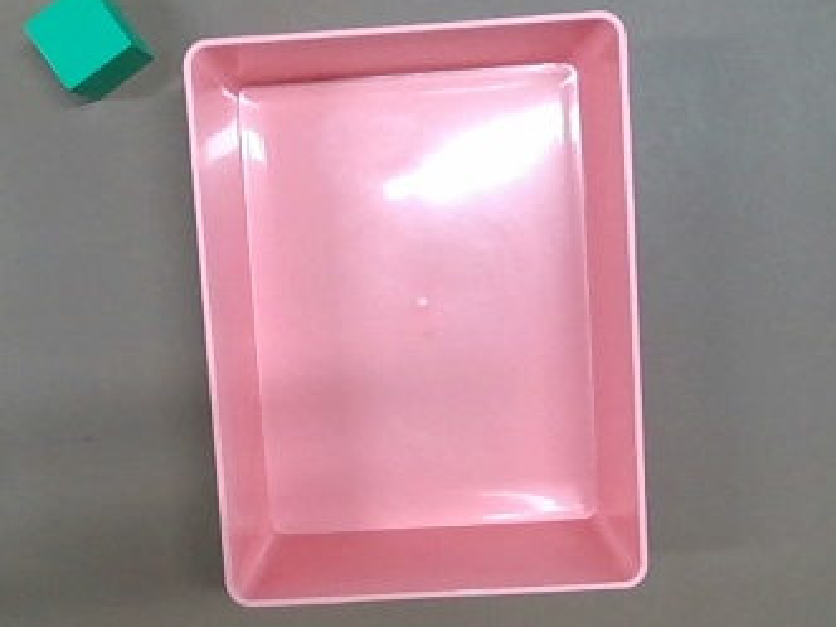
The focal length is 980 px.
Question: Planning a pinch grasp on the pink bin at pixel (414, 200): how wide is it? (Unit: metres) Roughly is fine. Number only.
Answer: 0.25

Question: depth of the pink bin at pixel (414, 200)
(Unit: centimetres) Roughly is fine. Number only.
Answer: 64

